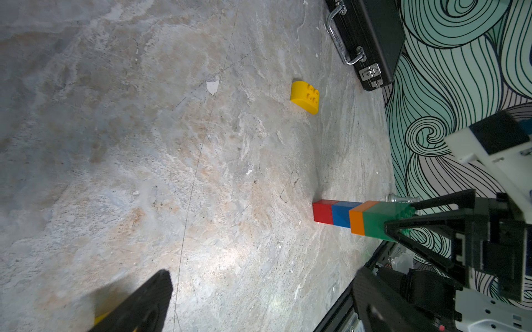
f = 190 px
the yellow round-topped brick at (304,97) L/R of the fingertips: right
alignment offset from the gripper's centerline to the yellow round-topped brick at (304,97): right by 7cm / up by 5cm
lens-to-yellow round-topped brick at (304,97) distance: 32cm
